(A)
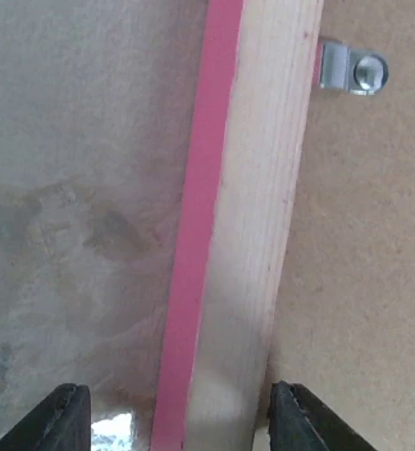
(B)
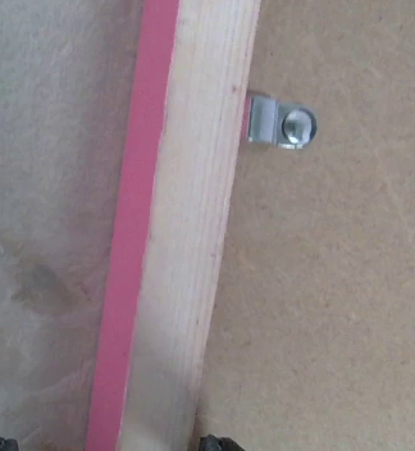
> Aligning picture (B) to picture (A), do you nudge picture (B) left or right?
Right.
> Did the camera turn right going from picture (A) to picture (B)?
Yes.
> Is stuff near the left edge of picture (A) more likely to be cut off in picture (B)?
Yes.
